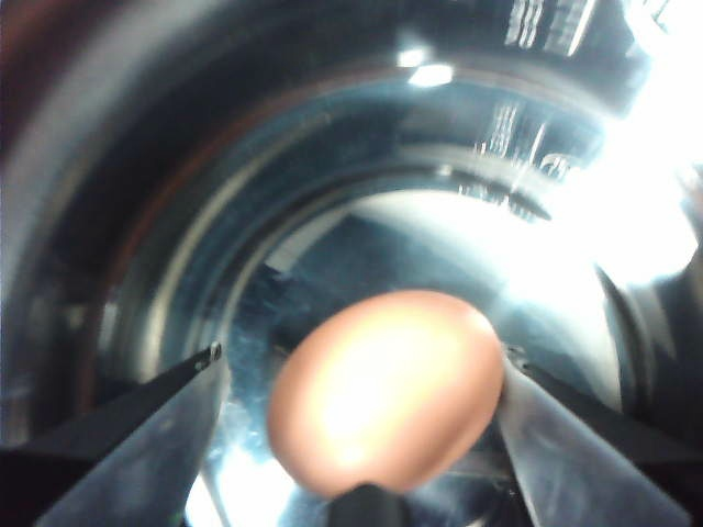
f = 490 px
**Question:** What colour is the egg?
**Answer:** The egg is light brown, with an orange-tan tint.

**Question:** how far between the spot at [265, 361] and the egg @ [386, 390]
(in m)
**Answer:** About 0.076 metres.

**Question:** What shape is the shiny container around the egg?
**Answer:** The shiny container is round.

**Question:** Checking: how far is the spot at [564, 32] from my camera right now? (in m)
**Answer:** About 0.111 metres.

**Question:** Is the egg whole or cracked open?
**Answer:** It looks whole.

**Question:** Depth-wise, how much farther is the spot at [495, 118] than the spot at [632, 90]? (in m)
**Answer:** About 0.030 metres.

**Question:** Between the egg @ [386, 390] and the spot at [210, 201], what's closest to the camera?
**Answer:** The egg @ [386, 390].

